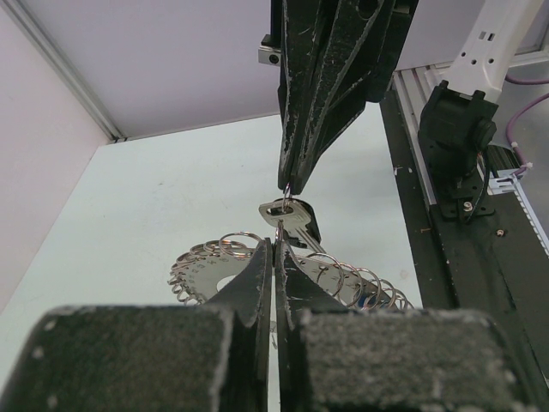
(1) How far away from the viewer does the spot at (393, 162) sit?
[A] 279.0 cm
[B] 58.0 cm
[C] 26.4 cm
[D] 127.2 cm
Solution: B
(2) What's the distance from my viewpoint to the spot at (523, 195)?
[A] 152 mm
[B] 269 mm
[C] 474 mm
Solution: C
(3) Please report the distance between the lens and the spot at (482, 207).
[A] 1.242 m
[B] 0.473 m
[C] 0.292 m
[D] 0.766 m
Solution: B
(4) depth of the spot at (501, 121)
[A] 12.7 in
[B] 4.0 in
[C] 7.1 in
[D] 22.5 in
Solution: D
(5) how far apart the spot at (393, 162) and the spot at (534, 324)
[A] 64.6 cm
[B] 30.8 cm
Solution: B
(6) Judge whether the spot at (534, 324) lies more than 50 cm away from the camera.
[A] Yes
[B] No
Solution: B
